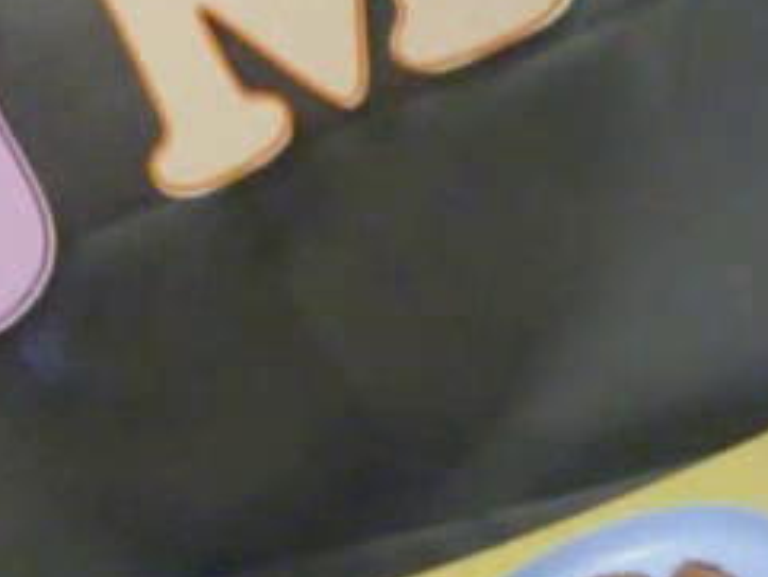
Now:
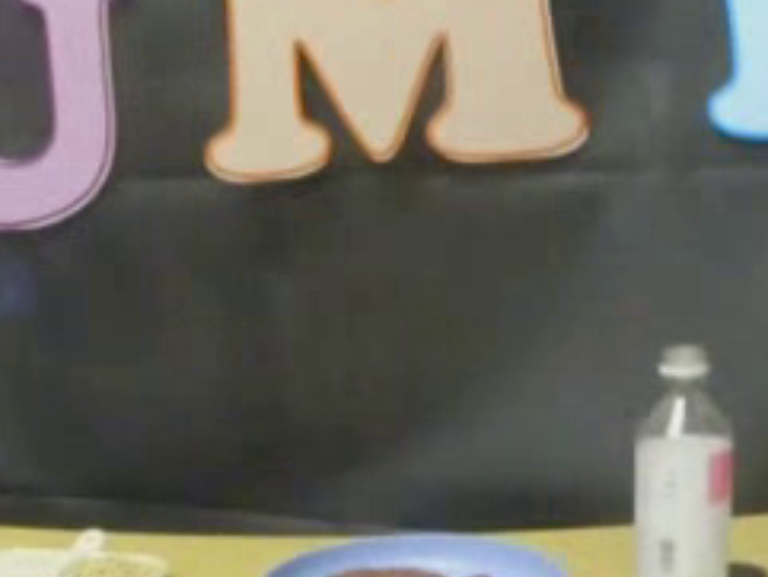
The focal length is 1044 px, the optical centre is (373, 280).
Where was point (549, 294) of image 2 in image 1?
[606, 180]
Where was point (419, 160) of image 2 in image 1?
[395, 87]
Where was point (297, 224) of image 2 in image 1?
[289, 210]
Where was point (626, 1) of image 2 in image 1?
out of view
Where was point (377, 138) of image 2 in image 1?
[338, 81]
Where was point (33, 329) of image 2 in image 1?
[53, 435]
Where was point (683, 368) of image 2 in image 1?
out of view
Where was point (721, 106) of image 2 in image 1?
out of view
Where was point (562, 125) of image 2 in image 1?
out of view
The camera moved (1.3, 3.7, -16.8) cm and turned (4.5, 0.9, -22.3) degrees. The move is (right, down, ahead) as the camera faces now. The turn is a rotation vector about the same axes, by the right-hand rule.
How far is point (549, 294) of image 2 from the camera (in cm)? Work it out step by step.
Same point in image 1: (606, 180)
Lens distortion: too large to triangulate
Depth by eye ≈ 92.7 cm
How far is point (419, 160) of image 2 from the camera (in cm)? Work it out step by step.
Same point in image 1: (395, 87)
Lens distortion: too large to triangulate
Depth by eye ≈ 94.5 cm
